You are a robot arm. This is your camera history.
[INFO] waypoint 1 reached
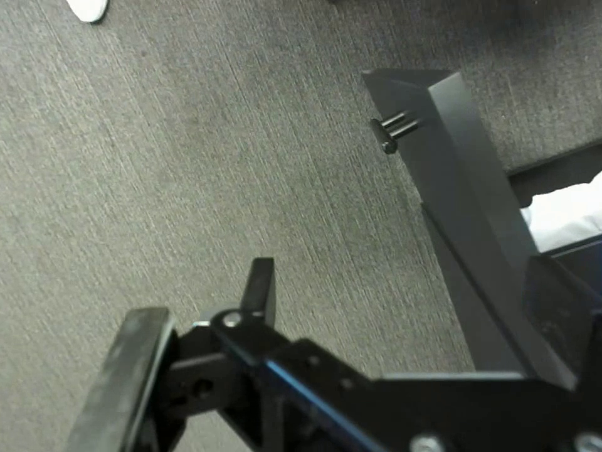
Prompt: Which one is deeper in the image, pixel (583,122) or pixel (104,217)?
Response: The more distant is pixel (104,217).

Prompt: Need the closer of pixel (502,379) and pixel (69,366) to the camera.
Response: That's pixel (502,379).

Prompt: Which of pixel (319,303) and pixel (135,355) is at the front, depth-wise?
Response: Pixel (135,355) is closer to the camera.

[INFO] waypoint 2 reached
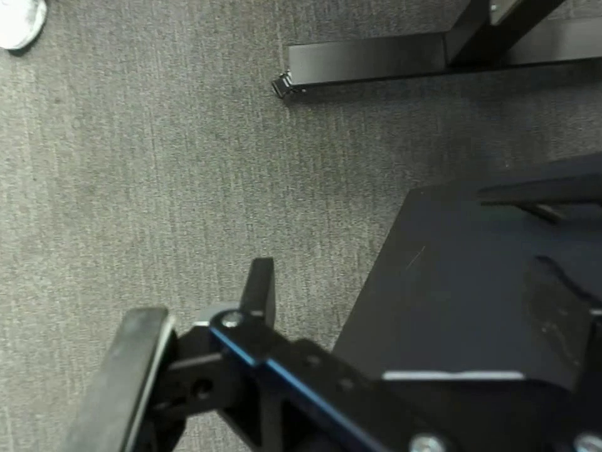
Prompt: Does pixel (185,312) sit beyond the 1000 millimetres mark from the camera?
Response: no

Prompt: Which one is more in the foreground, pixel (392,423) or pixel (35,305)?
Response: That would be pixel (392,423).

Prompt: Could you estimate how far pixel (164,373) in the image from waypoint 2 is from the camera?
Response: It's about 104 millimetres away.

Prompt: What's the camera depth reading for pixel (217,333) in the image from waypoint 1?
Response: That's 110 millimetres.

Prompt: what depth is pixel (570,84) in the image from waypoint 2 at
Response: Roughly 785 millimetres from the viewpoint.

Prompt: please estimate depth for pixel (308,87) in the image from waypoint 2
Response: It's about 794 millimetres away.

